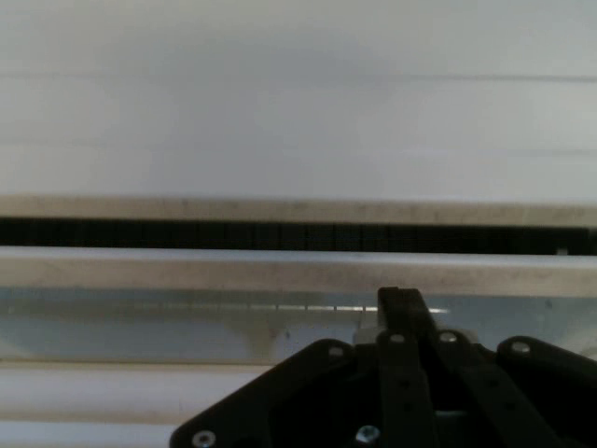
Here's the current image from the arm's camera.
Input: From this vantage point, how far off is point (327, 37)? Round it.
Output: 0.23 m
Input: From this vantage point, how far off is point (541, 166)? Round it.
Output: 0.20 m
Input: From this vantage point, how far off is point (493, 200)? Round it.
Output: 0.20 m
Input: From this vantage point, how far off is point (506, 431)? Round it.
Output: 0.09 m
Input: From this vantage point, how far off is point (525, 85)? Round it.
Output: 0.22 m
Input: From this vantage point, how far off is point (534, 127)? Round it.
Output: 0.21 m
